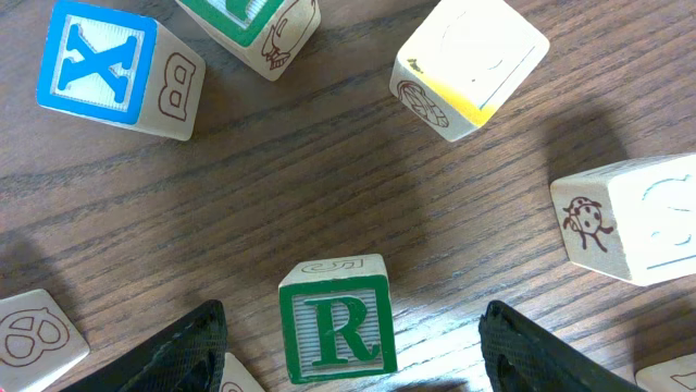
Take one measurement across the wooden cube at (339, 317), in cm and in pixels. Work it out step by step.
Physical size ≈ 2.9 cm
Edge pixels: (283, 324), (390, 312)
Size in the image = √((390 - 283)² + (324 - 312)²) = 108 px
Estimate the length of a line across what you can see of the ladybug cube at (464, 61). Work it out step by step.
Physical size ≈ 3.0 cm
Edge pixels: (421, 24), (507, 98)
Size in the image = √((507 - 421)² + (98 - 24)²) = 113 px
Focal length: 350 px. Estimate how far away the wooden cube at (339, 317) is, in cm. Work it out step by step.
Depth = focal length × physical size / size in the image = 350 × 2.9 / 108 = 9.4 cm
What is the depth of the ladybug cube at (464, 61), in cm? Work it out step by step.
Depth = focal length × physical size / size in the image = 350 × 3.0 / 113 = 9.3 cm
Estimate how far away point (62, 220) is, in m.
0.128
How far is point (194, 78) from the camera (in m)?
0.119
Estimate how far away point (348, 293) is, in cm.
9.4
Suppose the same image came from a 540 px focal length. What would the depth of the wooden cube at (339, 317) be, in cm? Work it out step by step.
Depth = focal length × physical size / size in the image = 540 × 2.9 / 108 = 14.5 cm
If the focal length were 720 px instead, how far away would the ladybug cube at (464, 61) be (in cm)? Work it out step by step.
Depth = focal length × physical size / size in the image = 720 × 3.0 / 113 = 19.1 cm
